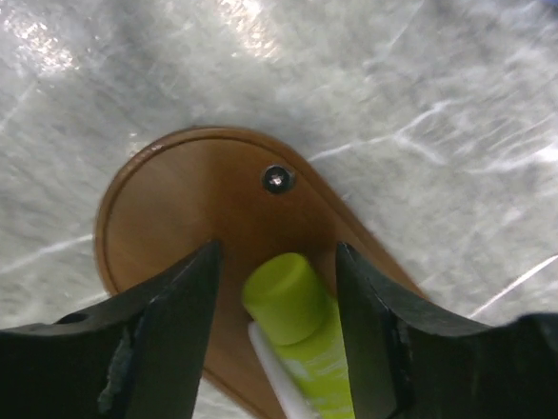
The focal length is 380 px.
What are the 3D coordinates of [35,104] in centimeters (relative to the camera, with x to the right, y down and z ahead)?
(-10.1, -4.4, 15.7)

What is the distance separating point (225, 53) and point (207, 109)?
24mm

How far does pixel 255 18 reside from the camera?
152mm

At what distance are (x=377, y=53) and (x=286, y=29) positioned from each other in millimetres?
41

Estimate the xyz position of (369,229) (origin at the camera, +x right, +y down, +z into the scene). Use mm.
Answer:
(45, 10, 183)

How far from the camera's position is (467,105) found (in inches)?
6.63

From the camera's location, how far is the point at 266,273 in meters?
0.145

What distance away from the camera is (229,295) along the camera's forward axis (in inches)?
6.36

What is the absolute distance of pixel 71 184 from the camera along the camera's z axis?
0.168 metres

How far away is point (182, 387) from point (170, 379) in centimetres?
1.2

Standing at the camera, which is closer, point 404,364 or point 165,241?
point 404,364

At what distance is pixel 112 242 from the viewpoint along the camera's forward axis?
15.0 cm

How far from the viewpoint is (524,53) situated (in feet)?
0.534

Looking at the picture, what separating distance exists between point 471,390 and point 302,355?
0.102 metres

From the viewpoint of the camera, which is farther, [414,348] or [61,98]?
[61,98]

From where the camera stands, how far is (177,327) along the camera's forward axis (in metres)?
0.098

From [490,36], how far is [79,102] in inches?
7.06

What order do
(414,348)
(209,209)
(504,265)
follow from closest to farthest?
(414,348)
(209,209)
(504,265)

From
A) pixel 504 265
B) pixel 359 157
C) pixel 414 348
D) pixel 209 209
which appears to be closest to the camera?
pixel 414 348

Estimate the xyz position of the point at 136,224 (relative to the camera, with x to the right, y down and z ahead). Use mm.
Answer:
(-56, 6, 148)

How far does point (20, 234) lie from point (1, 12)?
93 mm

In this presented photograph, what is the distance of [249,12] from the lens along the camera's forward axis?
0.151 metres

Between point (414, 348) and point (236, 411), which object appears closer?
point (414, 348)
